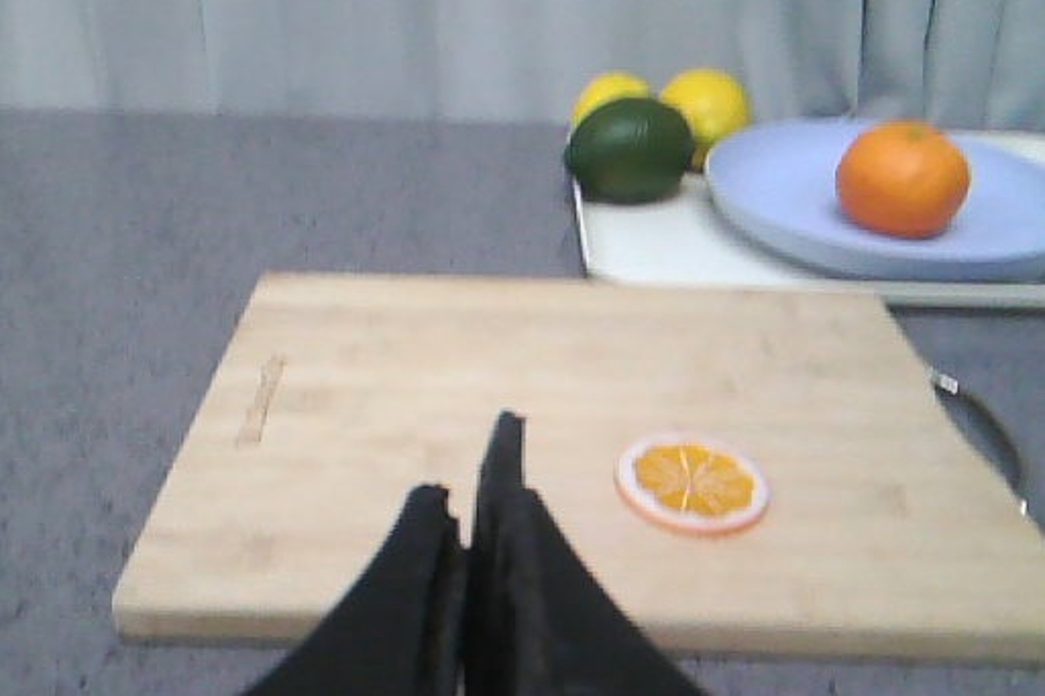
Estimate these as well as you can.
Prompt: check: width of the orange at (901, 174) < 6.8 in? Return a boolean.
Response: true

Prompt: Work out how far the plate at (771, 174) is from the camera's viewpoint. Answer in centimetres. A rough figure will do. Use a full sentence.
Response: Looking through the camera, the plate at (771, 174) is about 69 cm away.

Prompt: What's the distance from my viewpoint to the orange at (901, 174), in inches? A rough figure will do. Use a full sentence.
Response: From the lens, the orange at (901, 174) is about 23 in away.

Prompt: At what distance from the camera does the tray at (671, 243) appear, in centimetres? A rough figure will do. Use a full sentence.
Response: The range from the camera to the tray at (671, 243) is 63 cm.

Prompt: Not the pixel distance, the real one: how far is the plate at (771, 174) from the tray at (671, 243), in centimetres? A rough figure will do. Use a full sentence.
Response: A straight line from the plate at (771, 174) to the tray at (671, 243) would be 11 cm long.

